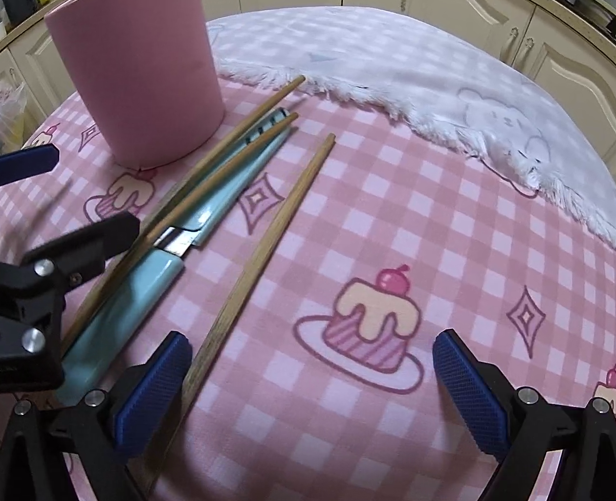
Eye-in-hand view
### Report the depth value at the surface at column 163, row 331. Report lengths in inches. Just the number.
4.5

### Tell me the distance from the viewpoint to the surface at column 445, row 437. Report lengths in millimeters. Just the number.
94

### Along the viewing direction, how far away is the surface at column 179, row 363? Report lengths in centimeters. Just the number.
9.9

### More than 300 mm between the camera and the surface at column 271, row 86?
no

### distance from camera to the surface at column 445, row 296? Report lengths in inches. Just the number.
4.8

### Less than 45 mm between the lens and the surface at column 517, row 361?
no

